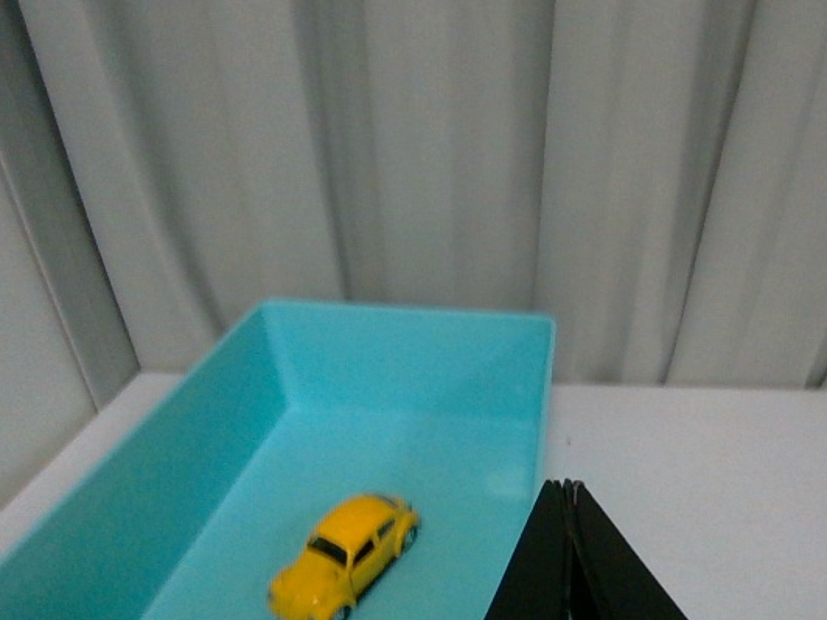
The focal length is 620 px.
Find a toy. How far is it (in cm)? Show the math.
Location: (369, 530)
Endpoints: (311, 534), (369, 583)
Size in the image = √((369 − 311)² + (583 − 534)²) = 76 px
Physical size ≈ 4.5 cm
Distance = focal length × physical size ÷ size in the image = 620 × 4.5 ÷ 76 = 36.7 cm
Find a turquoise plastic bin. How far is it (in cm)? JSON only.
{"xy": [131, 597], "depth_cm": 35.8}
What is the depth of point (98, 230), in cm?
50.9
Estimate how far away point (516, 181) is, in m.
0.48
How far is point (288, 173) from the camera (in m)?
0.47
